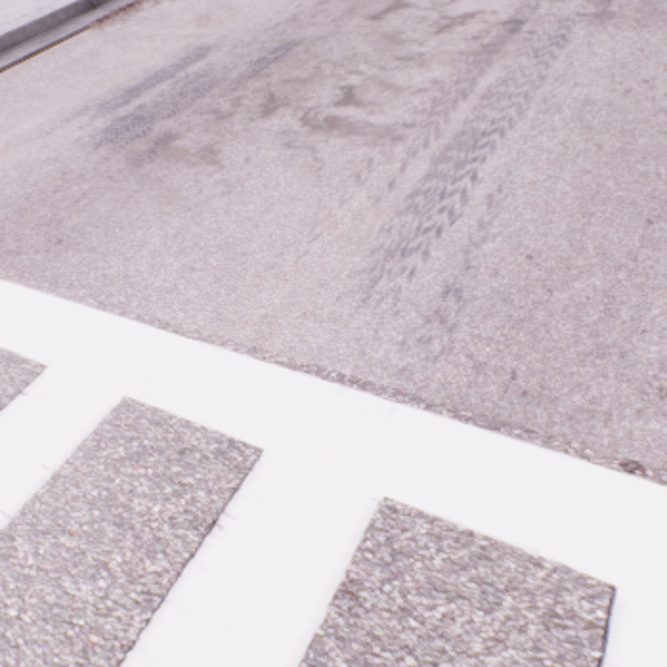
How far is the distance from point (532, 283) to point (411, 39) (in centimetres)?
399

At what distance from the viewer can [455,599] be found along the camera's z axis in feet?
7.08

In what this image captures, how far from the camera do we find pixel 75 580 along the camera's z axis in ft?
7.80

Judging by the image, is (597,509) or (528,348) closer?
(597,509)

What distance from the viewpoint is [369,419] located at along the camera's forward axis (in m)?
2.75

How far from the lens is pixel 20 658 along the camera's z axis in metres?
2.19

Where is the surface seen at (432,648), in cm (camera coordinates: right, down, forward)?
(32, 102, 206)

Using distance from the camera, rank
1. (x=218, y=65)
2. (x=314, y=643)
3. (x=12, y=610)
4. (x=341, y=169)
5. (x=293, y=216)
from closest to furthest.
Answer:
(x=314, y=643), (x=12, y=610), (x=293, y=216), (x=341, y=169), (x=218, y=65)

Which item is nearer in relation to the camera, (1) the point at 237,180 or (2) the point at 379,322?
(2) the point at 379,322

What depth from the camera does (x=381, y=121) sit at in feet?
16.0

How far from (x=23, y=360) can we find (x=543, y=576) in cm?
277

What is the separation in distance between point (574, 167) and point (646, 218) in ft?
2.26

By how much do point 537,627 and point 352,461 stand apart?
2.95 feet

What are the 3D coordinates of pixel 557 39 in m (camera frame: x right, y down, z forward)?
(2.08, -2.76, 5.62)

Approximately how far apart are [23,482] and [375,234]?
7.61 feet

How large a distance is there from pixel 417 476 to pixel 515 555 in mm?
461

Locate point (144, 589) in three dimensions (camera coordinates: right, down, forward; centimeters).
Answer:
(-71, 95, 232)

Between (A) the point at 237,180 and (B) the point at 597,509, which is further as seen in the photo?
(A) the point at 237,180

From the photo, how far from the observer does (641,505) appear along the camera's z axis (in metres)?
2.32

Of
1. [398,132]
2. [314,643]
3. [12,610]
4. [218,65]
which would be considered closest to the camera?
[314,643]

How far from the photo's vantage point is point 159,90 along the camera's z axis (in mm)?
6023

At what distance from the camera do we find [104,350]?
3.30 metres

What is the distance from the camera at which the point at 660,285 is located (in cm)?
312
